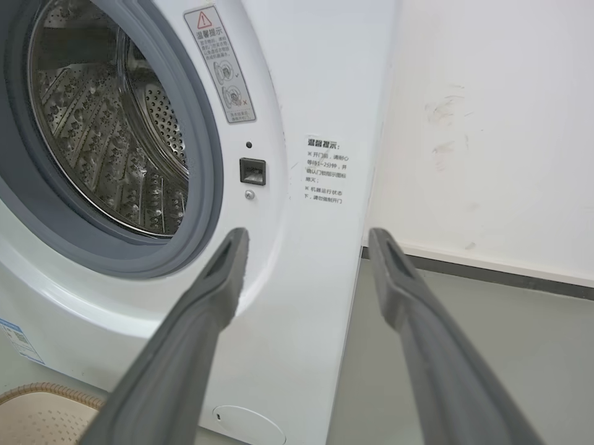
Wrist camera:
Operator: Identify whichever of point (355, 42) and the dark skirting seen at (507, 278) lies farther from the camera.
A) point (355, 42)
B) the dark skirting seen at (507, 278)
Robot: B
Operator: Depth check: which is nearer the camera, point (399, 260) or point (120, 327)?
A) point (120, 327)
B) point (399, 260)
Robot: B
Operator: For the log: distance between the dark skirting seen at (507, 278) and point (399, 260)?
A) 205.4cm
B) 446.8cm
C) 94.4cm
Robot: C
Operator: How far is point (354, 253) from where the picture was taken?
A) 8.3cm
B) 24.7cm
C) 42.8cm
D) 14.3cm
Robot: B
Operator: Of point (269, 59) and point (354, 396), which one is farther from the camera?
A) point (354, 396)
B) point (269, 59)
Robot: A
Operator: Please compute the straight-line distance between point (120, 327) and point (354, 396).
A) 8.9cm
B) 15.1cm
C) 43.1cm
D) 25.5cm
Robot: C
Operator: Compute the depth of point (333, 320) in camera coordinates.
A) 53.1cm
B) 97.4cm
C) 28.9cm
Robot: C
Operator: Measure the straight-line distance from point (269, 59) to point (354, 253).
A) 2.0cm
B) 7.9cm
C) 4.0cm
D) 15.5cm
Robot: D
